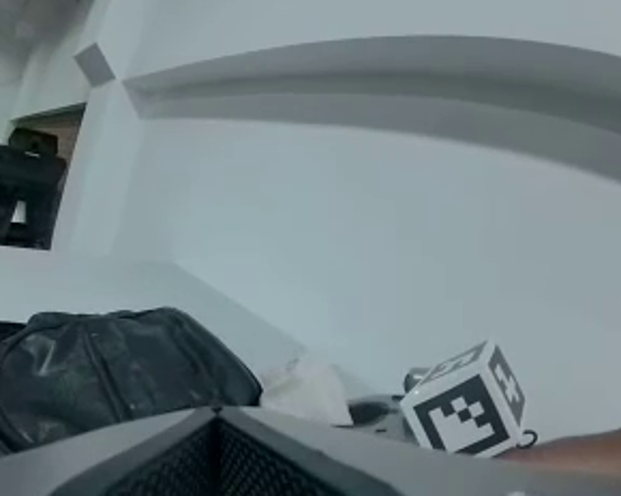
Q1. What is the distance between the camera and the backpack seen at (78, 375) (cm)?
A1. approx. 27.5 cm

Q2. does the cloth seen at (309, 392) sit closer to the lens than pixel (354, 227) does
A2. yep

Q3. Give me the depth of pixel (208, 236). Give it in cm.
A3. approx. 107.7 cm

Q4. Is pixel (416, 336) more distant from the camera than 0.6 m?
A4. yep

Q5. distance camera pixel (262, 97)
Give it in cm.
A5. approx. 102.2 cm

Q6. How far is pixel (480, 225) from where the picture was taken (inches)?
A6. approx. 26.9 in

